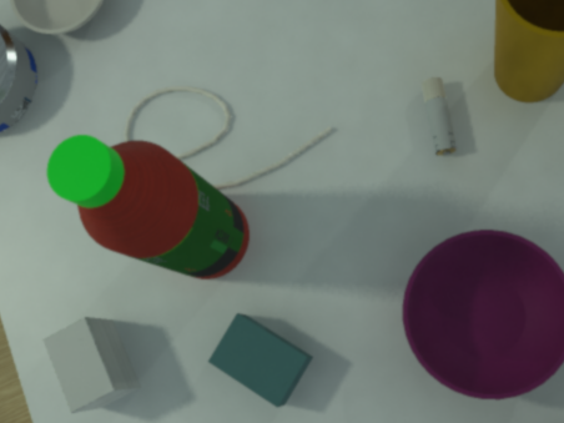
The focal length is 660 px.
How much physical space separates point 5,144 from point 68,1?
0.119 metres

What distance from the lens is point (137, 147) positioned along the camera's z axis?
1.087 feet

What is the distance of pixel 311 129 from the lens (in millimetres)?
461

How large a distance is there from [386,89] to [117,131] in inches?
7.76

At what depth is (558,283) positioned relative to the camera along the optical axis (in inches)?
14.91

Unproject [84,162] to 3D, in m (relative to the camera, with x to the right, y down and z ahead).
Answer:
(-0.086, -0.021, 0.292)

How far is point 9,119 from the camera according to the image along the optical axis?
50.0 centimetres

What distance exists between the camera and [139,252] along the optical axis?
0.338m

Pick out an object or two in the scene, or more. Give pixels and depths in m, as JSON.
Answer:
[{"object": "block", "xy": [91, 363], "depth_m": 0.418}, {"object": "cup", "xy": [554, 1], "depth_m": 0.396}]

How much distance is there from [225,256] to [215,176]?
0.073 metres

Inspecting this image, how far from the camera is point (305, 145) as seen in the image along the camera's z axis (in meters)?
0.456

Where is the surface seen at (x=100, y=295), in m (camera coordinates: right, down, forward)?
(-0.128, 0.059, 0.469)

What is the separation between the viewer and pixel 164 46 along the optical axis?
19.65 inches

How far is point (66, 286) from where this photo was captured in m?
0.476
